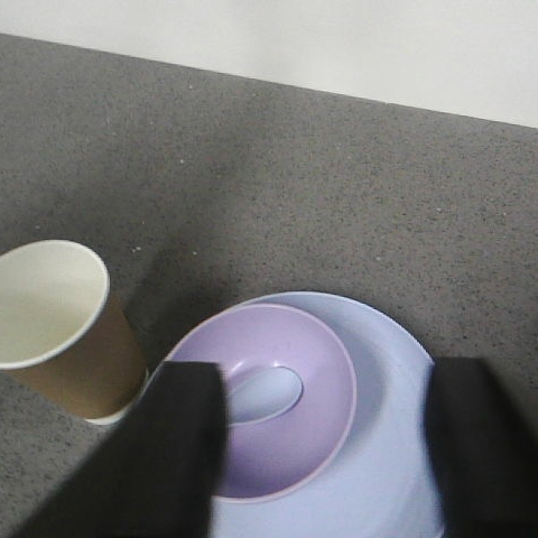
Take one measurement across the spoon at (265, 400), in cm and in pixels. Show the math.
Real size ≈ 3.4 cm
Endpoints: (256, 373), (271, 418)
Size in the image = sqrt((271 - 256)^2 + (418 - 373)^2) = 47 px
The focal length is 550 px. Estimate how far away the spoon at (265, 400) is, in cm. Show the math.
Depth = focal length * real size / size in the image = 550 * 3.4 / 47 = 39.8 cm
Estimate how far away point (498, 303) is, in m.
0.461
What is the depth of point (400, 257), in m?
0.494
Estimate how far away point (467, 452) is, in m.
0.087
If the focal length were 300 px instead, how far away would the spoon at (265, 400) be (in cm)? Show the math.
Depth = focal length * real size / size in the image = 300 * 3.4 / 47 = 21.7 cm
